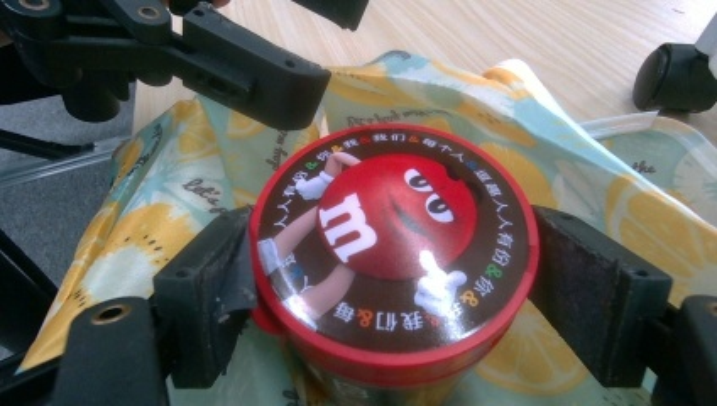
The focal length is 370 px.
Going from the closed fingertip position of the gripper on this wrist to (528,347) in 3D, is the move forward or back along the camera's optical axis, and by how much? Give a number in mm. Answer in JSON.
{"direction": "forward", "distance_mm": 19}

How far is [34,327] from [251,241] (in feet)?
1.317

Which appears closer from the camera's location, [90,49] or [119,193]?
[90,49]

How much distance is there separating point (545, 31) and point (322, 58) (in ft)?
0.532

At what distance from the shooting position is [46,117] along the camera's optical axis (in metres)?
1.231

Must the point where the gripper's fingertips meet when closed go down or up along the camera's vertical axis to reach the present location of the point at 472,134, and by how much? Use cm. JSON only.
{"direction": "up", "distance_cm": 2.7}

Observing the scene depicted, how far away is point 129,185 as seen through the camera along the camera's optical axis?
13.8 cm

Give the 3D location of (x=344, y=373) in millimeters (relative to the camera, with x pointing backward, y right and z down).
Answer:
(-64, -2, 30)

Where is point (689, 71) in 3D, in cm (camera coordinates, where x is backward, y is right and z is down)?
(-18.3, 16.6, -6.6)

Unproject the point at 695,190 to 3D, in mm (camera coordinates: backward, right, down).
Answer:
(-147, 136, -5)

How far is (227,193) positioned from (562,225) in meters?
0.085

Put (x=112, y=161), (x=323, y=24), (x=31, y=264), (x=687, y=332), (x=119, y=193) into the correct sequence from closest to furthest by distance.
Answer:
(x=687, y=332) < (x=119, y=193) < (x=112, y=161) < (x=323, y=24) < (x=31, y=264)

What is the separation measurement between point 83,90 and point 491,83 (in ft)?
0.549

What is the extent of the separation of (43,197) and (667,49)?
1.335m

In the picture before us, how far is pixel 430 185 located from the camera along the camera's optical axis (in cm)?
7.5

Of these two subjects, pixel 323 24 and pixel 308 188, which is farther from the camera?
pixel 323 24

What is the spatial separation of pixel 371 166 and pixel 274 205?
0.022 m

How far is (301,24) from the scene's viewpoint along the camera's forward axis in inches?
11.27

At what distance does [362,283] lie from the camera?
64 millimetres

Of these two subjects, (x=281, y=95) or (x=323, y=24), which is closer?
(x=281, y=95)

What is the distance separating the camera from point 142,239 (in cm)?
9.1

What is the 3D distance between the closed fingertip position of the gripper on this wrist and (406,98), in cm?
4.2

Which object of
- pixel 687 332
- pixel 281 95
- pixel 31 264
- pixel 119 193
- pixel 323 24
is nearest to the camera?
pixel 687 332

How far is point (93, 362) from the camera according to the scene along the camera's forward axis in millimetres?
47

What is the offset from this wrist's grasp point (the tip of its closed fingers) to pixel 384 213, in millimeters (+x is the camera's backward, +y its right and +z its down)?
(41, -4, -4)

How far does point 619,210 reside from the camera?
0.082 metres

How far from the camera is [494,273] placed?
0.211ft
